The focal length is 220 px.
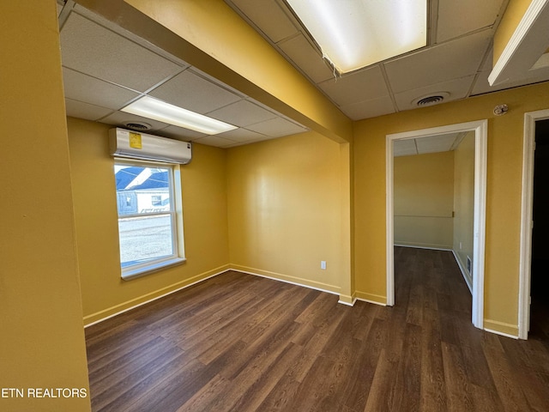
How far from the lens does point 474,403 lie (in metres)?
1.51

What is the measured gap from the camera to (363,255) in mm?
2979

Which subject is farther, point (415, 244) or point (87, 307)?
point (415, 244)

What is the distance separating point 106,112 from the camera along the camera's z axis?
92.4 inches

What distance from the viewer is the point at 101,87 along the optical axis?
1.80 m

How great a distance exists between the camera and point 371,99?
2.27m

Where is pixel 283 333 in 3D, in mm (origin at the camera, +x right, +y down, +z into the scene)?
(95, 1340, 2350)

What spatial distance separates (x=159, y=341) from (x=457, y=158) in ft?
20.2

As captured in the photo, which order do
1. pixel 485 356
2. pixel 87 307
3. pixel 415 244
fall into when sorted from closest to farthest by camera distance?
pixel 485 356
pixel 87 307
pixel 415 244

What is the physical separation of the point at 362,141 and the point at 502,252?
1836 millimetres

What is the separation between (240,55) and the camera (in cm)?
121

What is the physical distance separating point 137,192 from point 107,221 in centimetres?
59

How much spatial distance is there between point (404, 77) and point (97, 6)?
2.02 meters

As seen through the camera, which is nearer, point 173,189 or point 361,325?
point 361,325

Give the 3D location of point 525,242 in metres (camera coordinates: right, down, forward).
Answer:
(2.33, 0.34, 2.07)

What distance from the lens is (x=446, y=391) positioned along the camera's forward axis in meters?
1.60

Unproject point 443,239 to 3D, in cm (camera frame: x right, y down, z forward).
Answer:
(413, 80, 544)

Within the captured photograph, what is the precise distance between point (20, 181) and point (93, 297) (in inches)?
112

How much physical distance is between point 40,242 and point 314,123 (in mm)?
1915

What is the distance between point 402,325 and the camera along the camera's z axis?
2402 millimetres

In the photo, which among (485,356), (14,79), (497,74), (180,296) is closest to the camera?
(14,79)

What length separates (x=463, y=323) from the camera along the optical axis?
2398mm

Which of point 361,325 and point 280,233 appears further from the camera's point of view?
point 280,233
